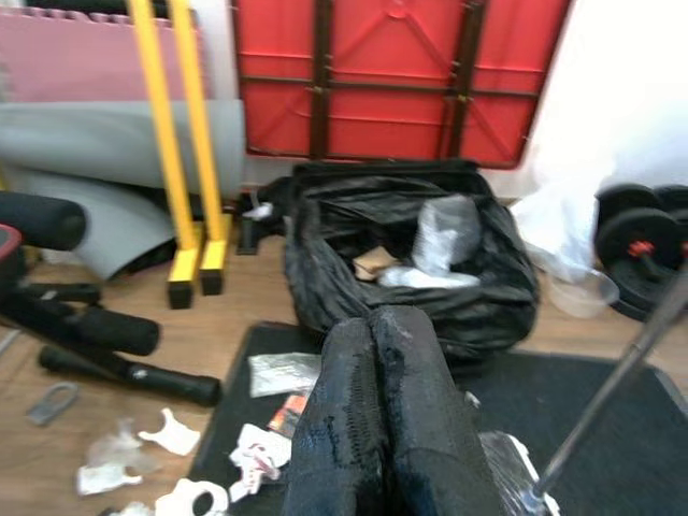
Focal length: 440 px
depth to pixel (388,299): 78.5 centimeters
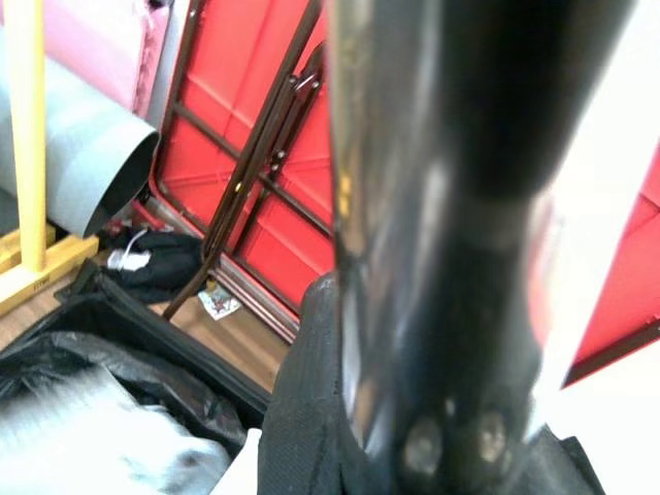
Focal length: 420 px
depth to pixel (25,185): 70.6 centimeters
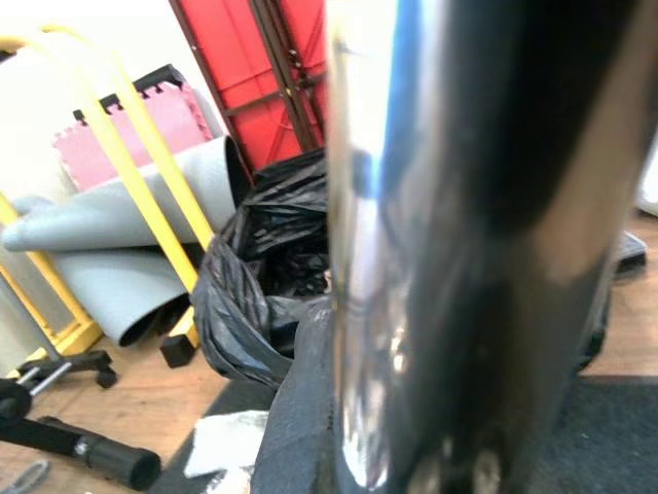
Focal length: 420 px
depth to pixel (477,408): 7.3 centimeters
